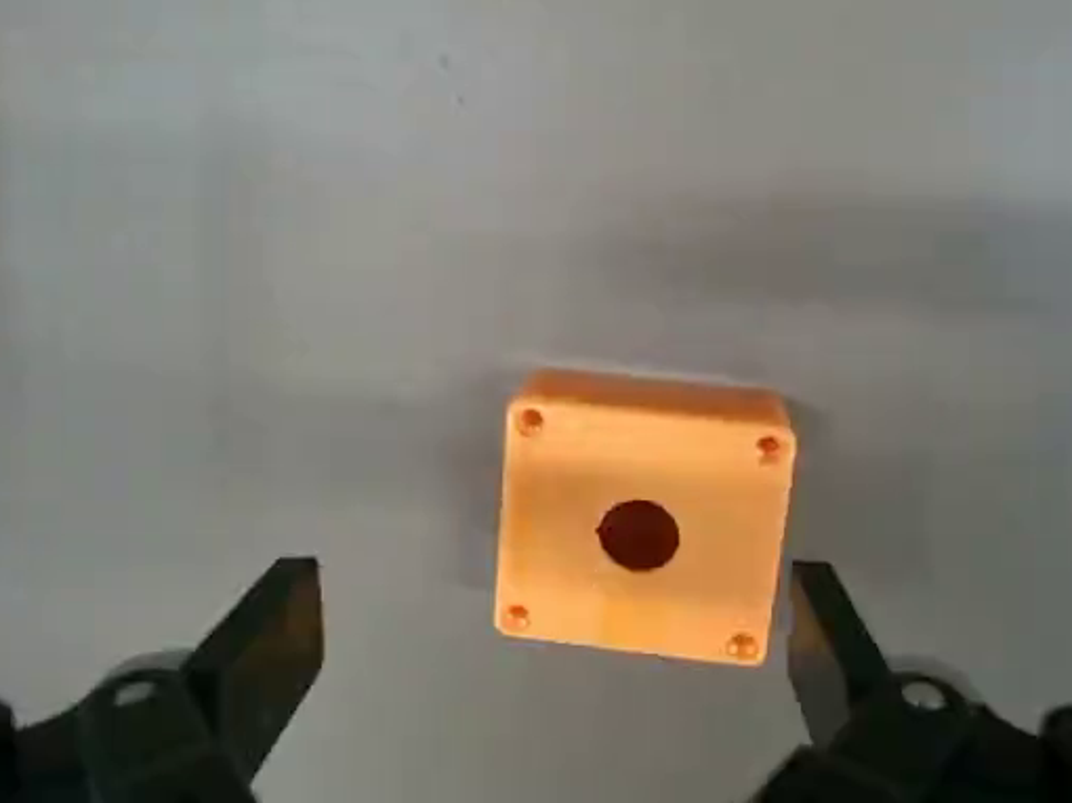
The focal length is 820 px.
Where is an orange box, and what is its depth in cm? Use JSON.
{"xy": [648, 486], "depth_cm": 22.0}
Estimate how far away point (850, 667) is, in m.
0.106
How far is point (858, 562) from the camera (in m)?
0.254
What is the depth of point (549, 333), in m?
0.247
